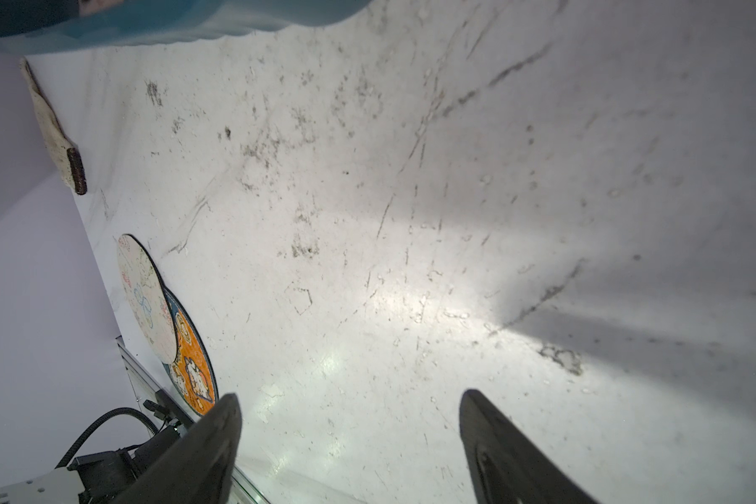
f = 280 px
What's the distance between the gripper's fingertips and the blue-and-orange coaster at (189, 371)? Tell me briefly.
It measures 345 mm.
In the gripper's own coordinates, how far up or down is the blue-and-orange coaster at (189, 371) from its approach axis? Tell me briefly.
Shift 203 mm down.
